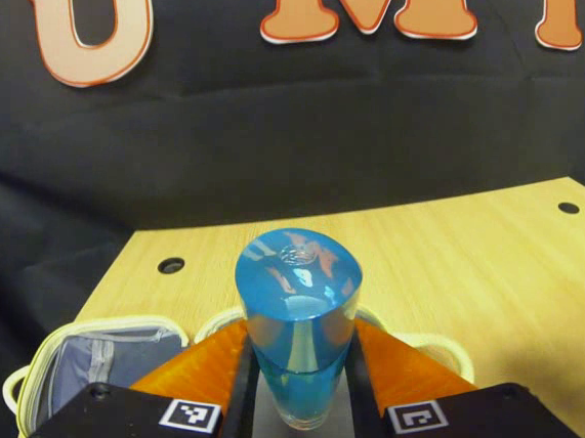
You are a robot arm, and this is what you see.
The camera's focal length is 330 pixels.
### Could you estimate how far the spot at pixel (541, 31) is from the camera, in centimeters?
The camera is 42.6 centimeters from the spot at pixel (541, 31).

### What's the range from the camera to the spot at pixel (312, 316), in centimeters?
8.5 centimeters.

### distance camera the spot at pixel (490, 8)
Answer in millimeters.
Around 426 millimeters.

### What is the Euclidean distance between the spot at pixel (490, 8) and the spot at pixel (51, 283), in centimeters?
approx 133.9 centimeters

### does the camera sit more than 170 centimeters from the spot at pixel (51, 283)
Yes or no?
no

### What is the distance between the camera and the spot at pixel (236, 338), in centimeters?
13.0 centimeters or so.

